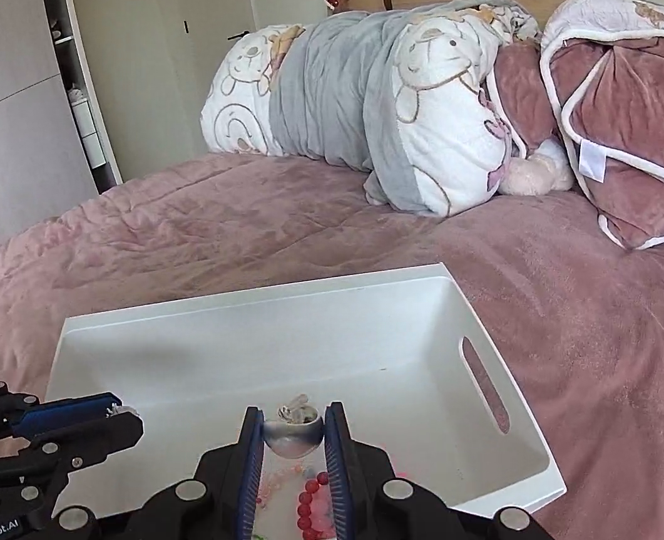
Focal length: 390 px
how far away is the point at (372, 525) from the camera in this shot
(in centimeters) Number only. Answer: 6.6
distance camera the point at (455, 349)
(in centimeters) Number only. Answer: 27.8
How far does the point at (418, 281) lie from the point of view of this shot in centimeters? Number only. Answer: 27.7
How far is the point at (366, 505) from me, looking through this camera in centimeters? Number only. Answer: 7.1
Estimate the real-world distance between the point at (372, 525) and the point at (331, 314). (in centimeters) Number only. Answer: 21.1
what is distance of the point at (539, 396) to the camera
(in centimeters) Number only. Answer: 30.5
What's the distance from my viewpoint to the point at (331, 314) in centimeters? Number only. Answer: 27.6
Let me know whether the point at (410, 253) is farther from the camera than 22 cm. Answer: Yes.
